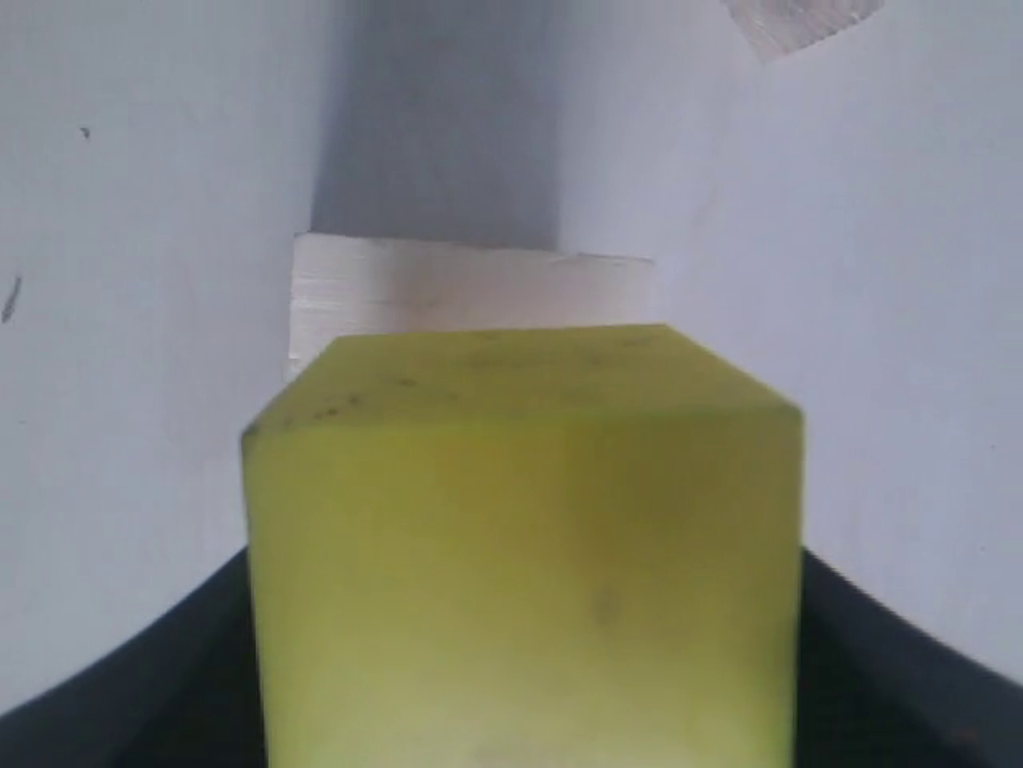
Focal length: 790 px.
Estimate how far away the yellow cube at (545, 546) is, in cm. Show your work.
Actual span ~ 5.6 cm
Edge pixels: (250, 546), (801, 546)
Apparent span = 801 - 250 = 551 px
Depth = focal length * actual span / apparent span = 790 * 5.6 / 551 = 8.0 cm
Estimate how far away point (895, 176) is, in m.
0.28
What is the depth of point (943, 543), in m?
0.30
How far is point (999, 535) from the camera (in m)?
0.31
